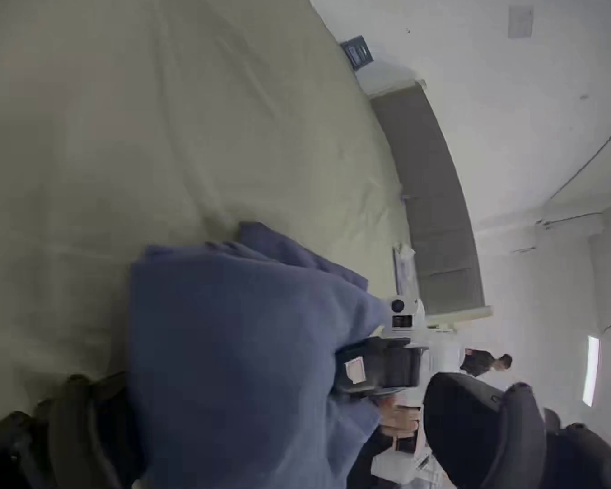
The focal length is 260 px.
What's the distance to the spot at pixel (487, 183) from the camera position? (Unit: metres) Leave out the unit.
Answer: 2.296
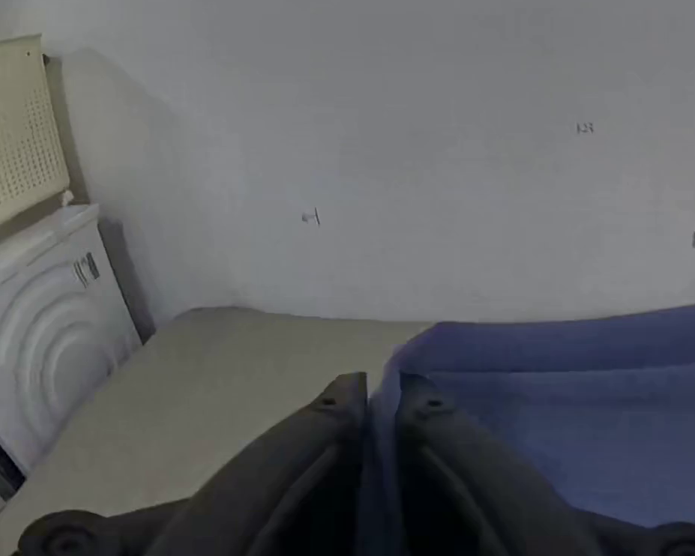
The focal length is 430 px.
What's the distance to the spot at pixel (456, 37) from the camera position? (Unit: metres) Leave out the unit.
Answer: 0.735
